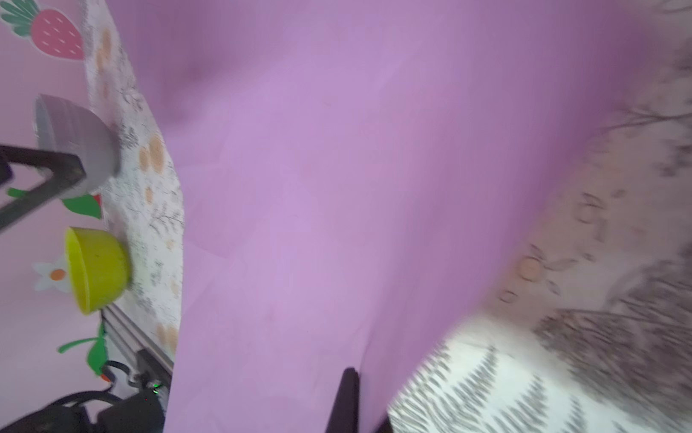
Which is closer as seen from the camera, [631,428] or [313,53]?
[631,428]

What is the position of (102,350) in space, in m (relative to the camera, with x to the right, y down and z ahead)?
(-0.466, 0.243, 0.572)

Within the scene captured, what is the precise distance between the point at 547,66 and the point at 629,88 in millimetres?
24

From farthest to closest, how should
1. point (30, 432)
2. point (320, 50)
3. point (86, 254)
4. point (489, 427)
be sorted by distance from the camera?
point (86, 254) > point (30, 432) > point (320, 50) > point (489, 427)

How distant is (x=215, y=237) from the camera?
0.769 ft

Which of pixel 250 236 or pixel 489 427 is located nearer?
pixel 489 427

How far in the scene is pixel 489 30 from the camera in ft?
0.33

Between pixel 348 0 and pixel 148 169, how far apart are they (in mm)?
309

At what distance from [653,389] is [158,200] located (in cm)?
39.9

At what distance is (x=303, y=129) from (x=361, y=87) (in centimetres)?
4.1

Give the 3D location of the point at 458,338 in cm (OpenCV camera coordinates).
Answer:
(5.1, 5.1, 12.5)

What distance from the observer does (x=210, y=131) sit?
0.23 metres

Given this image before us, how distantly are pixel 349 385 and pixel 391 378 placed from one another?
0.258 ft

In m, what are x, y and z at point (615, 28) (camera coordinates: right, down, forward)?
(0.082, -0.053, 0.084)

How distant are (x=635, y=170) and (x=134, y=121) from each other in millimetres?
440

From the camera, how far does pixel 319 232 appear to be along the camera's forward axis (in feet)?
0.51

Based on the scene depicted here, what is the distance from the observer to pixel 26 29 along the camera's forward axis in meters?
0.46

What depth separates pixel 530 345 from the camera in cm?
10.7

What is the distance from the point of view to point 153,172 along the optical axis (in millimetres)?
332

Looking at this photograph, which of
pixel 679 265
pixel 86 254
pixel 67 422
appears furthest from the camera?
pixel 86 254

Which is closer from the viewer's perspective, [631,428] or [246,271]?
[631,428]

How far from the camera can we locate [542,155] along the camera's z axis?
0.323ft

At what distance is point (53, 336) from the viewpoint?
0.52 metres
